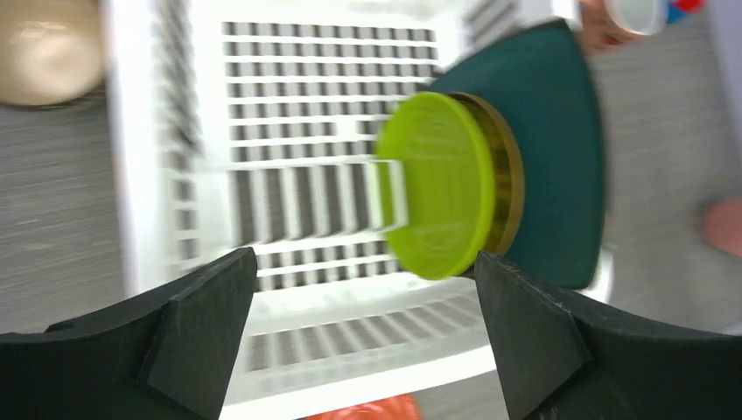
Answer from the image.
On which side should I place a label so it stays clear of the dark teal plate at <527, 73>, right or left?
Left.
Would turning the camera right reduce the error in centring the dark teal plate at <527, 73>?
Yes.
